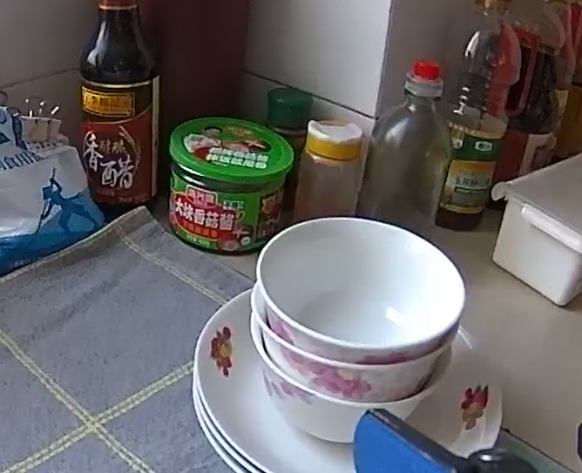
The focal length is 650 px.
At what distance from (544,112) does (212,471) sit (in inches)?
20.28

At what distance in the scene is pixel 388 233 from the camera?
0.366 m

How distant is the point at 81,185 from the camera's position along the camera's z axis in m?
0.512

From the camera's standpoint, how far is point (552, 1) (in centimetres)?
64.7

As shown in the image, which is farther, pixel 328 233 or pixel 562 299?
pixel 562 299

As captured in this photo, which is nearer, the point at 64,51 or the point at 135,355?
the point at 135,355

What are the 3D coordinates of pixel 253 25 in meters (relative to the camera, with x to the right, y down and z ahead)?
(-0.031, -0.207, 0.618)

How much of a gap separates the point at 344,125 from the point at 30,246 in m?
0.286

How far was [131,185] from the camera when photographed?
21.45 inches

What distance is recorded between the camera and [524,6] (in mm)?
630

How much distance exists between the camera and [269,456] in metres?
0.337

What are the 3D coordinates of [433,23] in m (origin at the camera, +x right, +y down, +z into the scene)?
(0.139, -0.195, 0.577)

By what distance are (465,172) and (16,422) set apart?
452mm

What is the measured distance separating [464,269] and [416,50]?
0.657ft

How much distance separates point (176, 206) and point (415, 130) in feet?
0.678

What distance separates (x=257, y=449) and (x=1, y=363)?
181mm

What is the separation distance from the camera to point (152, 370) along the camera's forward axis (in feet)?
1.343

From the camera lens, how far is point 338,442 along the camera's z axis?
36.2 centimetres

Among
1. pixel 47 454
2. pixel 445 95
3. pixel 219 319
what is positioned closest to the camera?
pixel 47 454

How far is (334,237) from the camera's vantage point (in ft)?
1.206

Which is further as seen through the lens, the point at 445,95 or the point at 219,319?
the point at 445,95

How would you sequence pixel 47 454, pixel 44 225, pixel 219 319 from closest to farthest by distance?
pixel 47 454 → pixel 219 319 → pixel 44 225

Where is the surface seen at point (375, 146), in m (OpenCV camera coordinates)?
(0.070, -0.071, 0.519)
